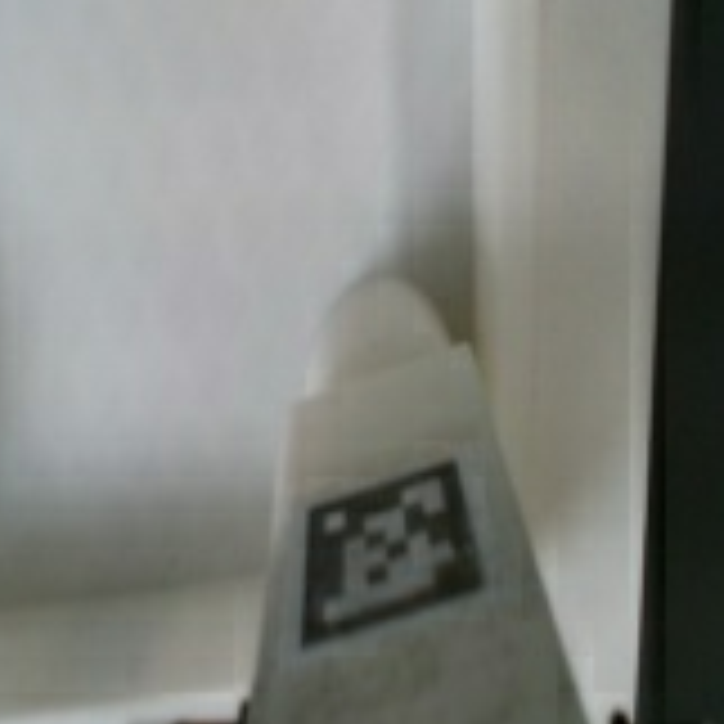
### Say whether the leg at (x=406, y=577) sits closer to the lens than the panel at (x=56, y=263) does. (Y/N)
Y

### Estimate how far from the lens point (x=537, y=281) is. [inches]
4.6

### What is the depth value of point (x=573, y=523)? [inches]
4.9

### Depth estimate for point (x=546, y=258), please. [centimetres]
11.6

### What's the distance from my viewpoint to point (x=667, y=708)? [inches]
6.5

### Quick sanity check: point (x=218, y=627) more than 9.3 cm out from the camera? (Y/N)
Y

